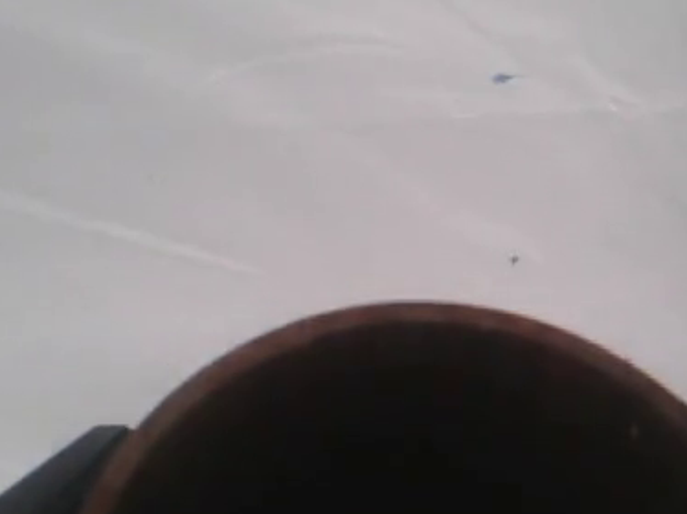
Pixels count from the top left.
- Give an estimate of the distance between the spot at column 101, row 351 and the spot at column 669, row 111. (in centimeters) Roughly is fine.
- Somewhere around 32 centimetres.
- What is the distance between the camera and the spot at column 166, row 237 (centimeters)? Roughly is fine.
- Close to 46 centimetres.
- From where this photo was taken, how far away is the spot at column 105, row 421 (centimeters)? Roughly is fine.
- 47 centimetres or so.
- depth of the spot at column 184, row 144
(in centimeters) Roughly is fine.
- Its depth is about 45 centimetres.
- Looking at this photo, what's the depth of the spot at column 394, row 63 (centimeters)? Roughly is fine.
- I'd estimate 46 centimetres.
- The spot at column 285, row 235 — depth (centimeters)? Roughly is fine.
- Somewhere near 47 centimetres.
